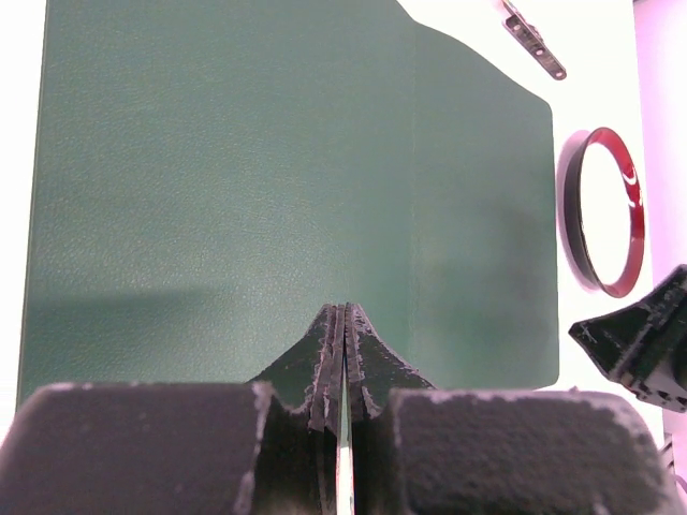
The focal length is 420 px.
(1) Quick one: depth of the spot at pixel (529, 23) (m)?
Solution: approx. 0.431 m
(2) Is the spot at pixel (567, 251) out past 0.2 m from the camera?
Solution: yes
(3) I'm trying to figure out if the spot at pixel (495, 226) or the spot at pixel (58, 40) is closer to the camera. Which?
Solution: the spot at pixel (58, 40)
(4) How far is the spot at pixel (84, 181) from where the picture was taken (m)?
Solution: approx. 0.176 m
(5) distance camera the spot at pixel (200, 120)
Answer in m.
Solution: approx. 0.208 m
